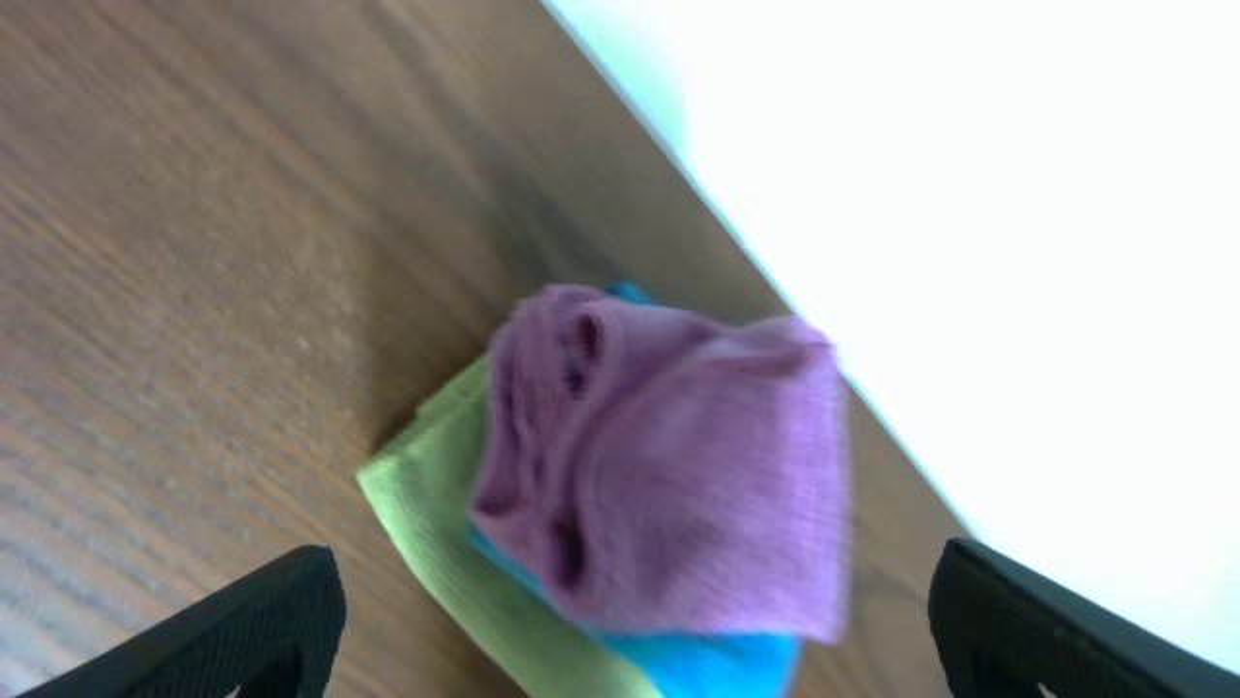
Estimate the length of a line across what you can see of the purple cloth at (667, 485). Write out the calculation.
True size ≈ 9.6 cm
Opposite edges: (650, 630), (688, 313)
Size in pixels = √((688 - 650)² + (630 - 313)²) = 319 px
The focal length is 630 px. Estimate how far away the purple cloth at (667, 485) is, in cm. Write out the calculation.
Depth = focal length × true size / size in pixels = 630 × 9.6 / 319 = 19.0 cm
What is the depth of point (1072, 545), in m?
0.437
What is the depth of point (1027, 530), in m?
0.446
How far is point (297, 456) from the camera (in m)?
0.226
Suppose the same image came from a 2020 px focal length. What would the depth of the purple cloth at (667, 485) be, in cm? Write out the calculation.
Depth = focal length × true size / size in pixels = 2020 × 9.6 / 319 = 60.8 cm
